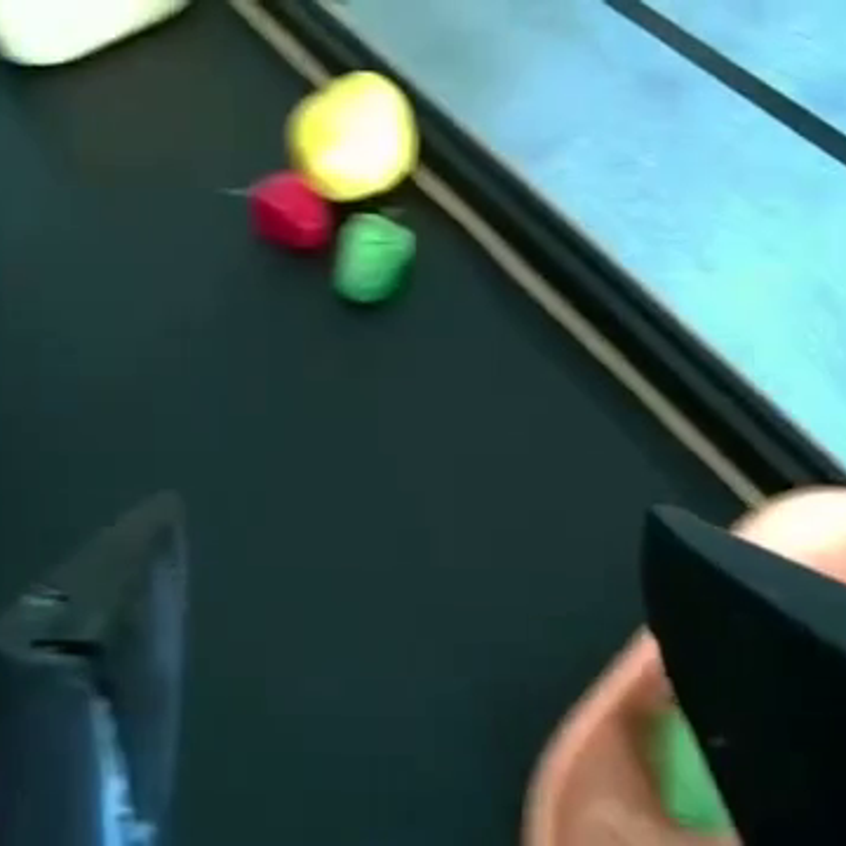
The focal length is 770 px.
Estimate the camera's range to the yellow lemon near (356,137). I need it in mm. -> 351 millimetres
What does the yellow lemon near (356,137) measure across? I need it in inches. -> 2.4 inches
